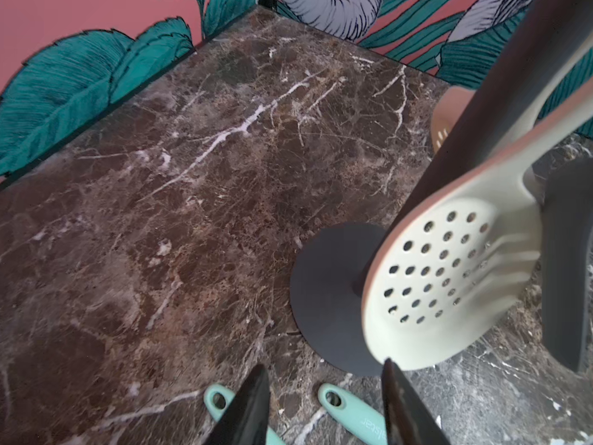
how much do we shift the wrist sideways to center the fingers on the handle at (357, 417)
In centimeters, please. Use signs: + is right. 2.6
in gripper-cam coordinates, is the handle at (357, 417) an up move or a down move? down
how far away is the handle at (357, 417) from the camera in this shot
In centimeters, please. 21.4
